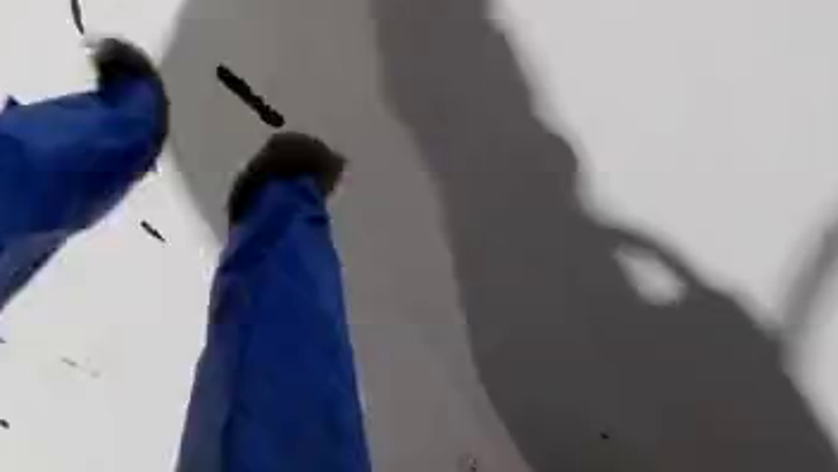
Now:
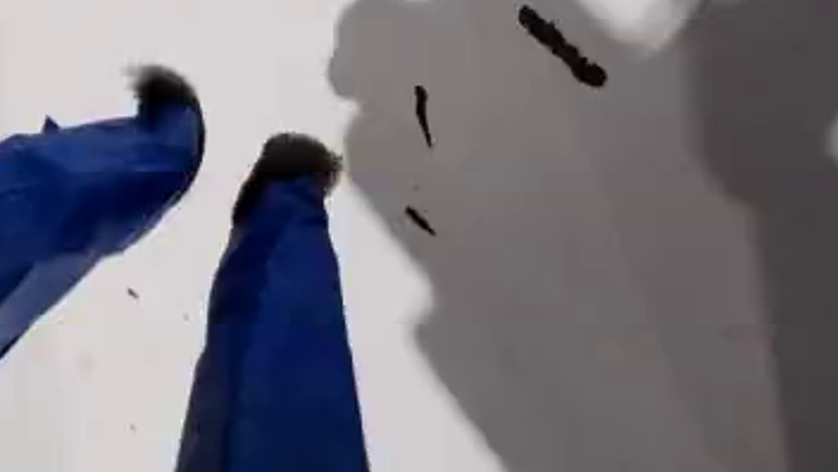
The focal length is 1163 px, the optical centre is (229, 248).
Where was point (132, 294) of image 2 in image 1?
out of view
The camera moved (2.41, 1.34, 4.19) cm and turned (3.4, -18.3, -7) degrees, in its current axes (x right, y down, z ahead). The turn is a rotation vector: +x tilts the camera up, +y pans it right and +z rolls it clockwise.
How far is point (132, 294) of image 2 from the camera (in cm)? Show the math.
In image 1: out of view, so can't triangulate
Depth: about 25.1 cm
